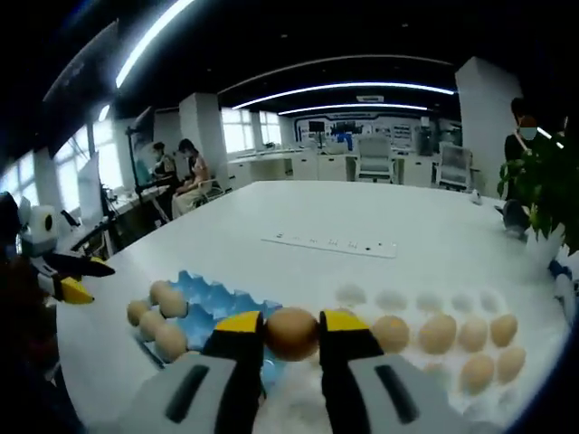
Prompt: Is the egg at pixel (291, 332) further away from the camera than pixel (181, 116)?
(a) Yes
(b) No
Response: b

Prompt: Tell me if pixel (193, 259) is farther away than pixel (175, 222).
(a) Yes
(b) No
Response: b

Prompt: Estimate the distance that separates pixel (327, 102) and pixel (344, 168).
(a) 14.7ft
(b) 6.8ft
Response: a

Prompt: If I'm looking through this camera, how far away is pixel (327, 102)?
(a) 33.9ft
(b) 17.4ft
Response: b

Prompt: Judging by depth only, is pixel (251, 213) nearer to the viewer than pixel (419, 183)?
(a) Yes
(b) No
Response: a

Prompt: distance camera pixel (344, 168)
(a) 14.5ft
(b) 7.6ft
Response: b

